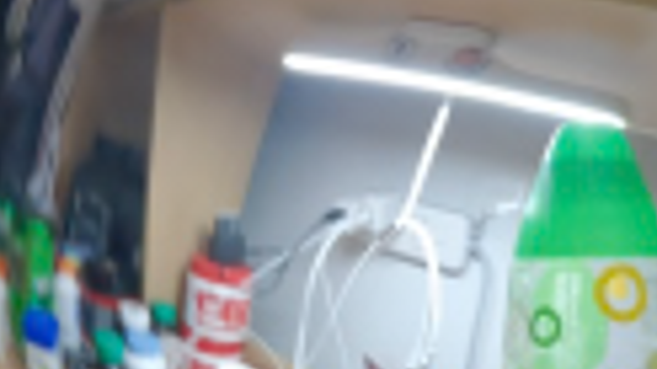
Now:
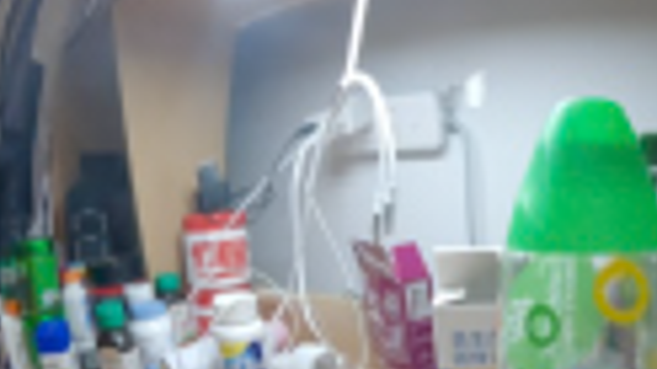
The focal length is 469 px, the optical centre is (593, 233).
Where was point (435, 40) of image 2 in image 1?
[478, 161]
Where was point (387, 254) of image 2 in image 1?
out of view
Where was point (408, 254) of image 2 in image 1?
out of view
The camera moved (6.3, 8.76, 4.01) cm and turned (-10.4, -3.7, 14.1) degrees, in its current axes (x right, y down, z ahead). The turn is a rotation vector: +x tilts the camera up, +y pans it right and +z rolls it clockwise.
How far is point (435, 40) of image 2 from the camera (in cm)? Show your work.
In image 1: (478, 161)
Lens distortion: too large to triangulate
Depth ≈ 56.9 cm
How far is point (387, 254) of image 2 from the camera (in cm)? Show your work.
In image 1: out of view, so can't triangulate
Depth ≈ 36.5 cm
